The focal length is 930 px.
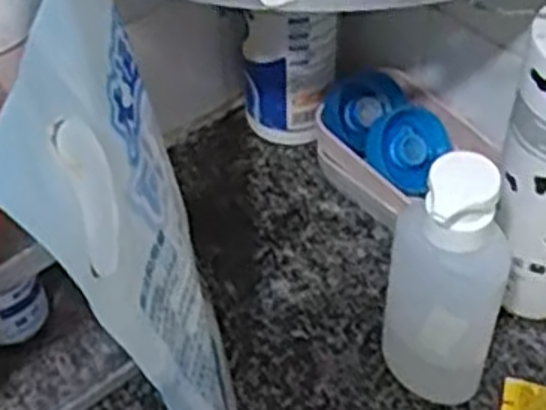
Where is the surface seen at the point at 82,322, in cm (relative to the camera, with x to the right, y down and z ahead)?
(-11.7, 7.2, 57.8)

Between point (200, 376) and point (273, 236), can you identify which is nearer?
point (200, 376)

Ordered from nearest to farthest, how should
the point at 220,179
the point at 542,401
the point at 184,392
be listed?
the point at 184,392
the point at 542,401
the point at 220,179

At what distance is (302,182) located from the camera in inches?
25.70

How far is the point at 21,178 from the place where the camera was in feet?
0.992

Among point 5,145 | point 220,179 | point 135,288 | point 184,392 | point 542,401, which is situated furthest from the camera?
point 220,179

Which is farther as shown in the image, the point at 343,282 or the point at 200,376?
the point at 343,282

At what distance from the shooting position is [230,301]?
58.4cm

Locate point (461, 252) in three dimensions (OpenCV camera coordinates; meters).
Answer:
(0.091, 0.023, 0.442)

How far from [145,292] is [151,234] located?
0.024 metres

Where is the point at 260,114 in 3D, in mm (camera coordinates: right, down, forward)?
(-9, -65, 657)

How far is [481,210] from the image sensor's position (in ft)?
1.416

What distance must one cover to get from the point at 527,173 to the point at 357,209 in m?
0.162

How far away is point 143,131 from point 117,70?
0.031m

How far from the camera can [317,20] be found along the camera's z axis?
23.26 inches

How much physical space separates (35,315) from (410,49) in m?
0.304

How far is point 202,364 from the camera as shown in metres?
0.432

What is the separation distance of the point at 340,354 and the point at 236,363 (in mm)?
63

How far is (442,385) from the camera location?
20.32 inches

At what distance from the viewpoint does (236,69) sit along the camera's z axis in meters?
0.683

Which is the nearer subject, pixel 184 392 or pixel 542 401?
pixel 184 392

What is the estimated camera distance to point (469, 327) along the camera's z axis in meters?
0.478
